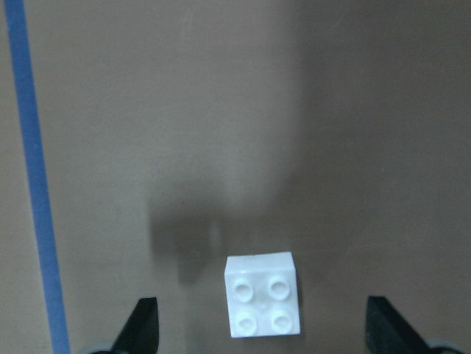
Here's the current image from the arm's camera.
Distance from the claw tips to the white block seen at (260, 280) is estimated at 0.4 inches.
